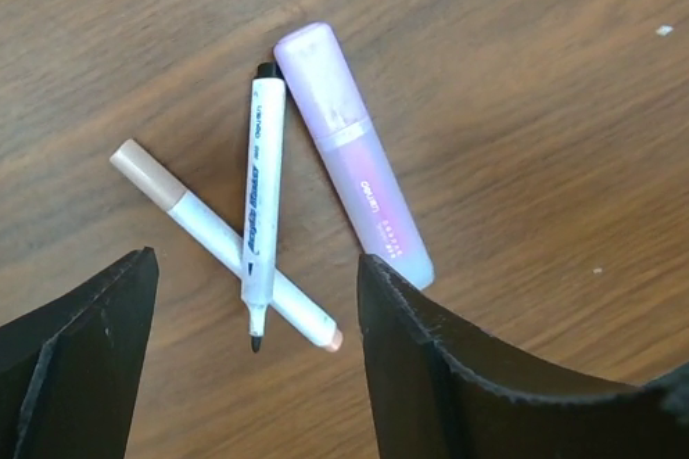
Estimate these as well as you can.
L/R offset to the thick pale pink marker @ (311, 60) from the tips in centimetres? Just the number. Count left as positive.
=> -1.8
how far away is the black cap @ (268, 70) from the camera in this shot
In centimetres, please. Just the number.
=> 20.6
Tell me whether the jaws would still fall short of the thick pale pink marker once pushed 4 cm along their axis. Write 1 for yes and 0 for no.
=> 1
